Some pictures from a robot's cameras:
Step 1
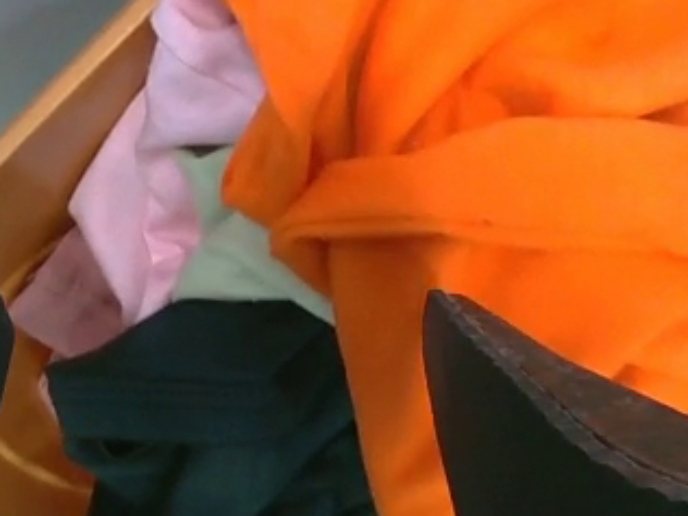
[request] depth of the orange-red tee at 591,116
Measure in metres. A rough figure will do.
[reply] about 0.16m
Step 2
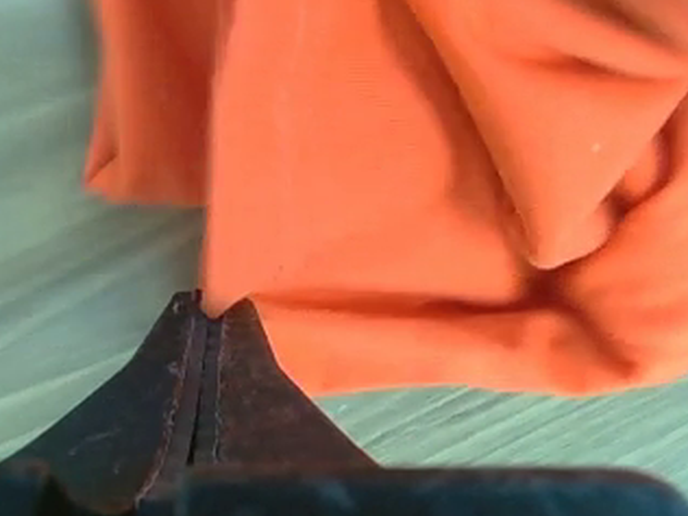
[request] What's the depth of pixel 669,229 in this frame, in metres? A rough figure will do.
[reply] about 0.17m
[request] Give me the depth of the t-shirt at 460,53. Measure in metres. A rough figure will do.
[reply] about 0.13m
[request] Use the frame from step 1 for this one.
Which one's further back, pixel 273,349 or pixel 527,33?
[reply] pixel 273,349
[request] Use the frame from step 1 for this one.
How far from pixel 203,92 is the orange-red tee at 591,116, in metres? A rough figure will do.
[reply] about 0.08m
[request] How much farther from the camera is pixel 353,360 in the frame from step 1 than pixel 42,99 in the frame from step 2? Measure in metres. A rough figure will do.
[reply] 0.03m
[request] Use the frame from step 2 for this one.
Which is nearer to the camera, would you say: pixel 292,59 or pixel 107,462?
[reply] pixel 107,462
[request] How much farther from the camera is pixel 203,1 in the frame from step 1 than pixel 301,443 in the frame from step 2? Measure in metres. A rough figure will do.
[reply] 0.10m
